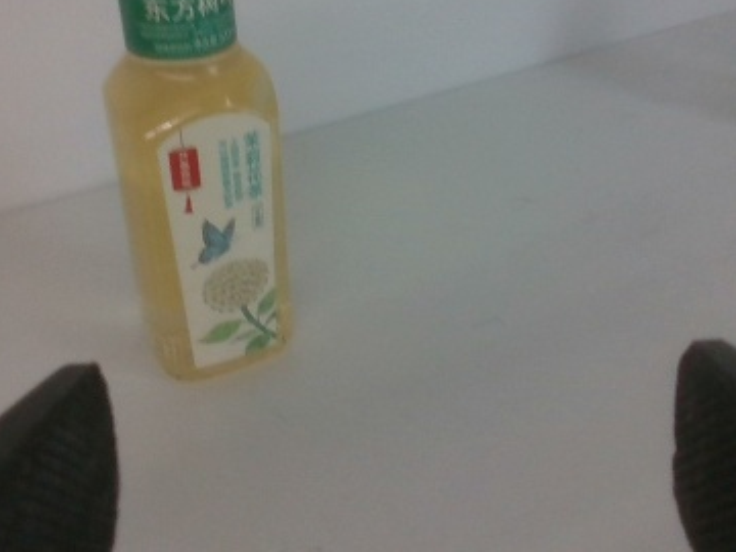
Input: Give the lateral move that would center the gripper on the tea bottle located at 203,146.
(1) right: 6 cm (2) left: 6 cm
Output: 2
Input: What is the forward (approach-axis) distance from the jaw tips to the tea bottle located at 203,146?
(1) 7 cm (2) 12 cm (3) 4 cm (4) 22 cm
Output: 4
